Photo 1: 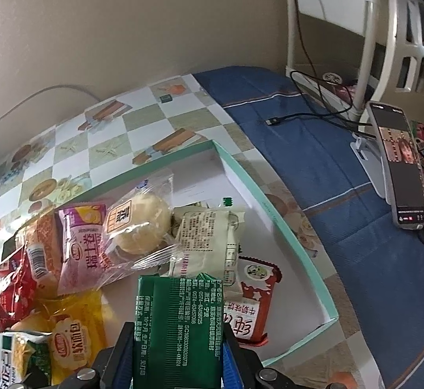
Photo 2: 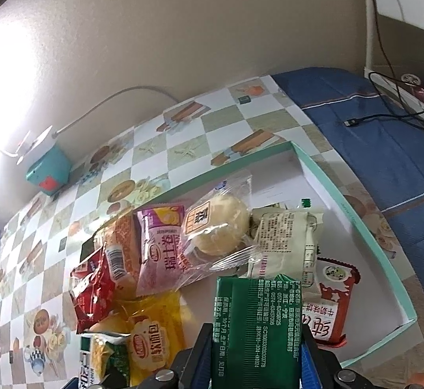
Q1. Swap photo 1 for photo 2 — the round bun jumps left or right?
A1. right

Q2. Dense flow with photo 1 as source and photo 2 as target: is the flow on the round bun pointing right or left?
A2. right

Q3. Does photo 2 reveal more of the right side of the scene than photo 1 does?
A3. no

